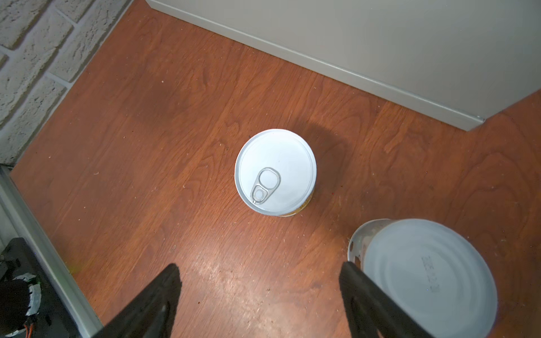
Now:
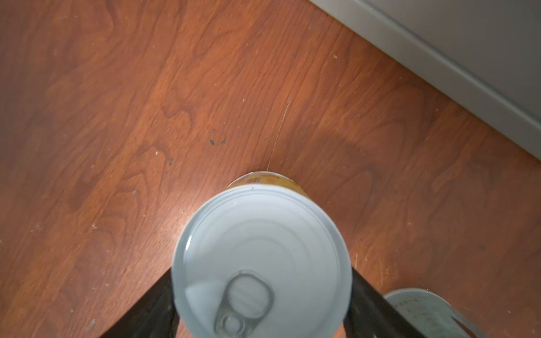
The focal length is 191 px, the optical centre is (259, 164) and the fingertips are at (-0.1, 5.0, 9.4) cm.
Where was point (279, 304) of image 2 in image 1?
[283, 183]
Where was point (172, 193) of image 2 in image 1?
[227, 165]
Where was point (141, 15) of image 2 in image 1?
[218, 83]
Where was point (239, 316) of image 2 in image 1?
[263, 189]
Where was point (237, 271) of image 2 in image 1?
[264, 168]
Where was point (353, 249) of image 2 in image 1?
[336, 193]
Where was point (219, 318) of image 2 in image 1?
[254, 190]
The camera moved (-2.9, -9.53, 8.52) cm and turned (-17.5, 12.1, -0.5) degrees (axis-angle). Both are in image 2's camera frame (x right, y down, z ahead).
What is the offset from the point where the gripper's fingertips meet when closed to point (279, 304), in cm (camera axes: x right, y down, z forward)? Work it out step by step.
Same point in image 1: (283, 183)
Lens distortion: small
Without the rotation = (283, 183) rotated by (17.5, -12.1, 0.5) degrees = (242, 124)
Shift in y = 124 − 304 = -180 px
Pixels from centre = 124 − 164 = -40 px
Depth = (focal length × move down − pixels from centre × move ahead) / shift = (191 × (-9.53) − (-40) × 8.52) / (-180) = (-1820.23 − (-340.8)) / (-180) = -1479.43 / (-180) = 8.2 cm
Right of the camera ≈ 0.9 cm
Down from the camera ≈ 5.7 cm
Offset = (right, down, depth) − fingertips = (0.9, 5.7, 8.2) − (-0.1, 5.0, 9.4) = (1.0, 0.7, -1.2) cm
Between the fingers? yes
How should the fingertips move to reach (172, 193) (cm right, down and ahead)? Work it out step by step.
Same point in image 1: (227, 165)
Lens distortion: small
Without the rotation = (227, 165) rotated by (17.5, -12.1, 0.5) degrees = (181, 102)
Shift in y = 102 − 193 = -91 px
Pixels from centre = 102 − 164 = -62 px
Depth = (focal length × move down − pixels from centre × move ahead) / shift = (191 × (-9.53) − (-62) × 8.52) / (-91) = (-1820.23 − (-528.24)) / (-91) = -1291.99 / (-91) = 14.2 cm
Right of the camera ≈ -6.4 cm
Down from the camera ≈ 2.0 cm
Offset = (right, down, depth) − fingertips = (-6.4, 2.0, 14.2) − (-0.1, 5.0, 9.4) = (-6.3, -3.0, 4.8) cm
Between the fingers? no
